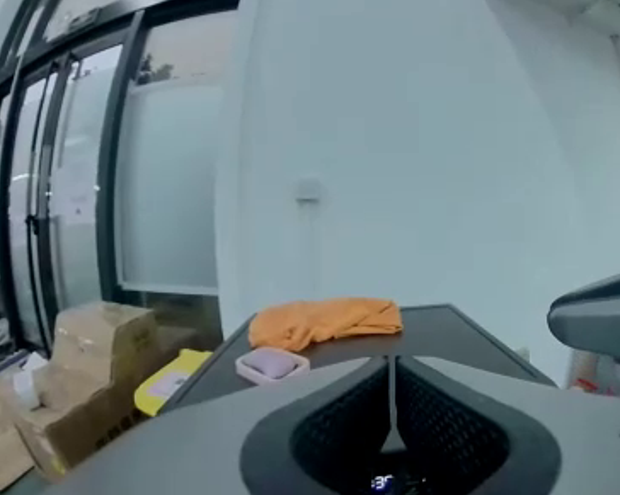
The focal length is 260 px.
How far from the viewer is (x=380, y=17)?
88.1cm

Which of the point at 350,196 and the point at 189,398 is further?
the point at 350,196

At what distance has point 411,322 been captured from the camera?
610 mm

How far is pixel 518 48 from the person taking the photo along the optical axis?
0.763m

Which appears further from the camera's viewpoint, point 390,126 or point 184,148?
point 184,148

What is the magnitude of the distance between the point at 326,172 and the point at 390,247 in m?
0.392

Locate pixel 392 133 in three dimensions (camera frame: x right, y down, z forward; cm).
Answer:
(31.1, -46.0, 93.0)

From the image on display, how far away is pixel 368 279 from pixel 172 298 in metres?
1.226

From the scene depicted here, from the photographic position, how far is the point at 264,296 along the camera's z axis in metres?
1.082

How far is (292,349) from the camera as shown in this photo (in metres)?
0.519

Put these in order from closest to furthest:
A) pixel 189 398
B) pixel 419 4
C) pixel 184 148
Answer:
pixel 189 398, pixel 419 4, pixel 184 148

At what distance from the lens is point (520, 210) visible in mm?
855

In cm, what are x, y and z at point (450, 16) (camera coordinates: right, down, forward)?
(58.0, -111.0, 81.4)

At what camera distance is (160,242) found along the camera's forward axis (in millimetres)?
1517

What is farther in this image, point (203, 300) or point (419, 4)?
point (203, 300)

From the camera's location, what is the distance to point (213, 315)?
155.4 centimetres

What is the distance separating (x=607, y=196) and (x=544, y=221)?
1.633ft

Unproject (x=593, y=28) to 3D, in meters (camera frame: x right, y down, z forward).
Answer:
(1.616, -1.392, 0.607)

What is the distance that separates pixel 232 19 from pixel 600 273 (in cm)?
266.0

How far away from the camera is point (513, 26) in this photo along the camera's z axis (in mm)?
749

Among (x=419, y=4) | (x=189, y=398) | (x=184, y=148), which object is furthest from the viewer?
(x=184, y=148)

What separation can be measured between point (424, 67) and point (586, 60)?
1.072m

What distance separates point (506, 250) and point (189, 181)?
1.655 metres
